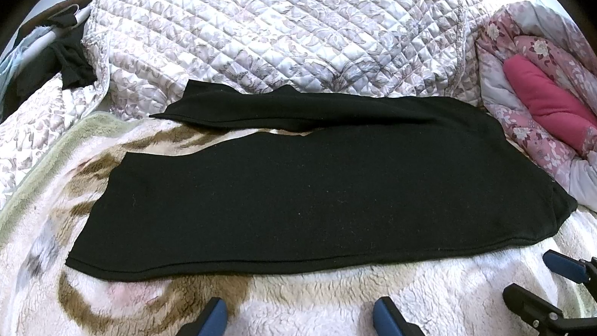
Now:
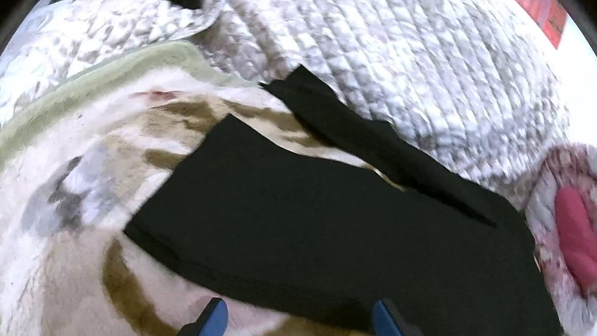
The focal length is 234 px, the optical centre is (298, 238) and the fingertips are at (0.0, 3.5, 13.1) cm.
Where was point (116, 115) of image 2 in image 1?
[57, 194]
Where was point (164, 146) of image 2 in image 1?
[84, 199]
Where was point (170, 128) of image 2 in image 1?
[86, 185]
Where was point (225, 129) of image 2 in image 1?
[123, 165]
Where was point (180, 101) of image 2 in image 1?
[89, 163]
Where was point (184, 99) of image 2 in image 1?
[92, 160]
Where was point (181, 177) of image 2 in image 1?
[97, 214]
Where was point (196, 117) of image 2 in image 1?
[103, 168]
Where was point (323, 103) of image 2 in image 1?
[210, 102]
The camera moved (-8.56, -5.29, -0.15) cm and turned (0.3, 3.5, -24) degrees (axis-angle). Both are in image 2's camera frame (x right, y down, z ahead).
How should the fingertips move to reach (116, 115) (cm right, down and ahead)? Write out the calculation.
Match in image 1: (57, 194)
Lens distortion: too large to triangulate
Estimated depth ~ 14.9 cm
Right of the camera ~ -17.5 cm
Down from the camera ~ -11.7 cm
Offset = (right, down, depth) - fingertips = (-17.5, -11.7, 14.9) - (0.0, 3.5, 13.1) = (-17.5, -15.2, 1.8) cm
Between the fingers? no
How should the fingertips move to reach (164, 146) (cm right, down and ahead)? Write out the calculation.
Match in image 1: (84, 199)
Lens distortion: too large to triangulate
Estimated depth ~ 14.2 cm
Right of the camera ~ -9.8 cm
Down from the camera ~ -6.7 cm
Offset = (right, down, depth) - fingertips = (-9.8, -6.7, 14.2) - (0.0, 3.5, 13.1) = (-9.8, -10.2, 1.1) cm
Between the fingers? no
